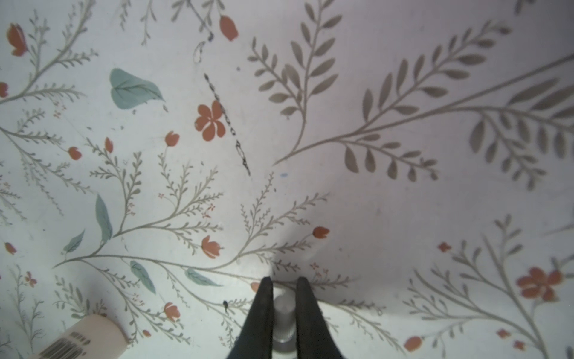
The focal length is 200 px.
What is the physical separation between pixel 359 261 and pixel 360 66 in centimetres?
7.5

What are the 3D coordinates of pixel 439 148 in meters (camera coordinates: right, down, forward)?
(0.057, -0.009, 0.074)

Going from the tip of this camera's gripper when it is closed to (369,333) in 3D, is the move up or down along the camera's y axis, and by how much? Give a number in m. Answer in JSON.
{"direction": "down", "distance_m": 0.018}

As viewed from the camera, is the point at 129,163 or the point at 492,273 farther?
the point at 129,163

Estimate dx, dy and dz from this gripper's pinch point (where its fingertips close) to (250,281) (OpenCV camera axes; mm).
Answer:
(-18, 0, 9)

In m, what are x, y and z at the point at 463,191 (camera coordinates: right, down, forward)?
(0.067, 0.005, 0.074)

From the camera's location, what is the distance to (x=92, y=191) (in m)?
0.121

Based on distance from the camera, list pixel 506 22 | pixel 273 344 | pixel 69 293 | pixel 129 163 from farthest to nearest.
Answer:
pixel 69 293, pixel 129 163, pixel 273 344, pixel 506 22

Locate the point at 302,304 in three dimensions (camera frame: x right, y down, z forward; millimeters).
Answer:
(7, 46, 76)

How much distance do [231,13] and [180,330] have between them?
0.163 metres

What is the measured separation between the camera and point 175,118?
9.8cm

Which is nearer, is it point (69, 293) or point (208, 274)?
point (208, 274)

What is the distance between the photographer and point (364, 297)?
0.091m

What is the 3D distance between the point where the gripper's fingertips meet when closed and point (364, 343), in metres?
0.044

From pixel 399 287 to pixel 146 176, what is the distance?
0.441 ft

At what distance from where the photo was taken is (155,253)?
0.384 ft

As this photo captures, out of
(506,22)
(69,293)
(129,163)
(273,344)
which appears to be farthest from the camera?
(69,293)

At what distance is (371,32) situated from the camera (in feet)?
0.238

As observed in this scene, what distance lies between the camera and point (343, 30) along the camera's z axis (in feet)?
0.245

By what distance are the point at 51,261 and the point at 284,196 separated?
0.180 meters

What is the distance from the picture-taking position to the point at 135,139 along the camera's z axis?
106 mm

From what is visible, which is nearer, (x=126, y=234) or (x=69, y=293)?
(x=126, y=234)

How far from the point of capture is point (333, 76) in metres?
0.078

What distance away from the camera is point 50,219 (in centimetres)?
13.5

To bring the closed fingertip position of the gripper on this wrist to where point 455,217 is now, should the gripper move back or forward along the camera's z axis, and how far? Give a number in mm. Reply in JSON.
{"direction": "back", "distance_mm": 19}

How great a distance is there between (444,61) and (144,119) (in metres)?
0.132

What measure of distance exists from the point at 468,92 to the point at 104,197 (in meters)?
0.182
